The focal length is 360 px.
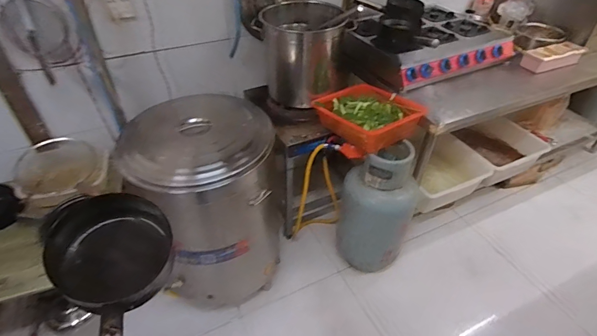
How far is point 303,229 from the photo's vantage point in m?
1.86

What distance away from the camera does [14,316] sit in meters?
1.44

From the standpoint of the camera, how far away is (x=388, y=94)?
1.49 m

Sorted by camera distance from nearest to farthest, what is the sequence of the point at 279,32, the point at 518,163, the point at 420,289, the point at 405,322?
the point at 279,32
the point at 405,322
the point at 420,289
the point at 518,163

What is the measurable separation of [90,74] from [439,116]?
130.0cm

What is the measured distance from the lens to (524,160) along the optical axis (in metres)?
1.94

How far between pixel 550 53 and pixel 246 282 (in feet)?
5.61

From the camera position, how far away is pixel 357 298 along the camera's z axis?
1.58m

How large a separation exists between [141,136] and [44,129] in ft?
1.45

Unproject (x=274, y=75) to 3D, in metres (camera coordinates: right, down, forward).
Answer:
(-0.106, -0.400, 1.569)

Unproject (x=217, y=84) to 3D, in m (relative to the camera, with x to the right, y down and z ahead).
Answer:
(-0.363, -0.375, 1.618)

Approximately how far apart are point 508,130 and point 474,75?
0.62 meters

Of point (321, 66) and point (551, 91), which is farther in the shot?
point (551, 91)

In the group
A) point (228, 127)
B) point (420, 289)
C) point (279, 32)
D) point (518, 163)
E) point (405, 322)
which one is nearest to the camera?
point (228, 127)

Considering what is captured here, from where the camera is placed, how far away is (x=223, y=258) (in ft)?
4.21

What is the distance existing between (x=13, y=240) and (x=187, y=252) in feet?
2.04

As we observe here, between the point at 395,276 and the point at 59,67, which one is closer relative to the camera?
the point at 59,67

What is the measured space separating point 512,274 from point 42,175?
6.953ft

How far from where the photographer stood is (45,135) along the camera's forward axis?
4.592ft

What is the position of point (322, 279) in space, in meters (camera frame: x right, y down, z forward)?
(0.112, 0.513, 1.660)

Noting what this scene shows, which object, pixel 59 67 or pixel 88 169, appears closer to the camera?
pixel 59 67

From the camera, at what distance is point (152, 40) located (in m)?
1.37

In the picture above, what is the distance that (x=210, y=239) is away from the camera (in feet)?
4.13
